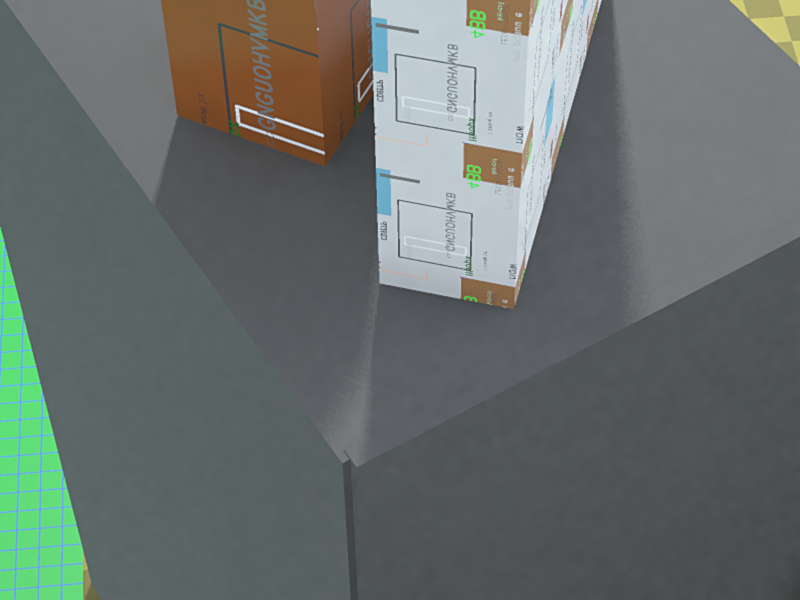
Of the spot at (62, 532) and the spot at (309, 225), the more distant from the viewpoint is the spot at (62, 532).
The spot at (95, 575) sits 1.5 meters from the camera.
The spot at (119, 565) lies at roughly 1.3 meters from the camera.
Looking at the spot at (759, 455) and the spot at (767, 248), what sits nearer the lens is the spot at (767, 248).
